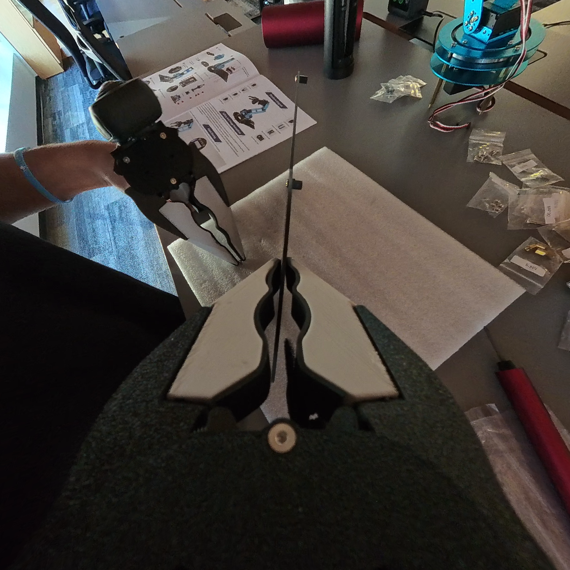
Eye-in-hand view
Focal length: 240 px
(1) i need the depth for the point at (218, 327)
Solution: 8.6 cm
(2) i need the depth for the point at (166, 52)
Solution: 138.0 cm
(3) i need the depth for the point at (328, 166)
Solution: 35.4 cm
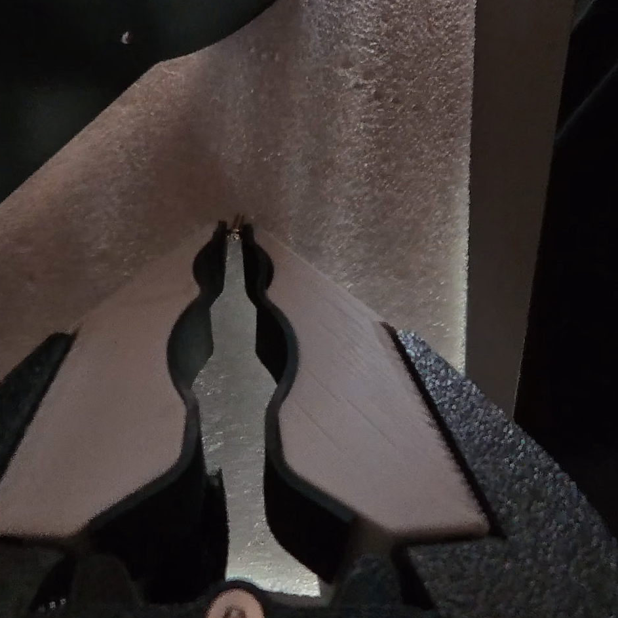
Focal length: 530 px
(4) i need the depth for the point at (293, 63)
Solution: 16.6 cm
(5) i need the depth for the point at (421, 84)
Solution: 17.1 cm
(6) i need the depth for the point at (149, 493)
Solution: 6.7 cm
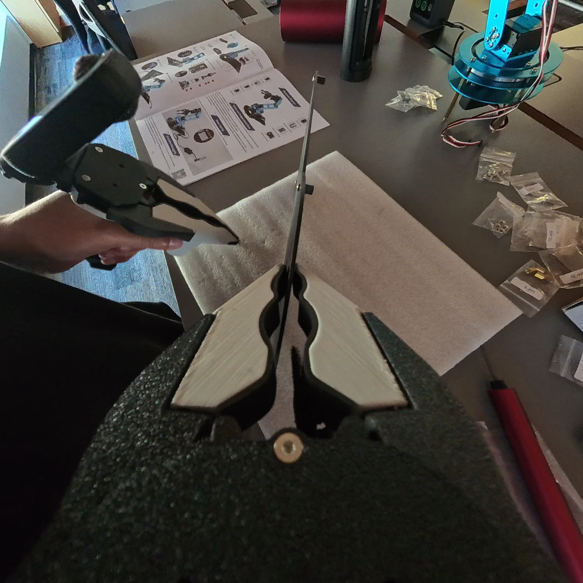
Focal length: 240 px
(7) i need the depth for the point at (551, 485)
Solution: 18.3 cm
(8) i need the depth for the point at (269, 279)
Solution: 11.7 cm
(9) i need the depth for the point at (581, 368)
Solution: 22.5 cm
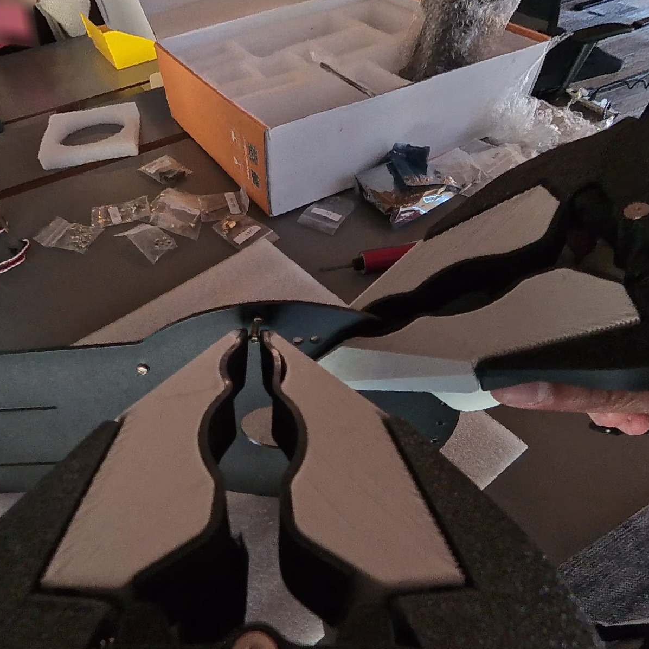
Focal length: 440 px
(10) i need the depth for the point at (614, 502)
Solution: 27.4 cm
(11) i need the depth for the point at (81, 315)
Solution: 36.0 cm
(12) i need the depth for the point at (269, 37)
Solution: 60.8 cm
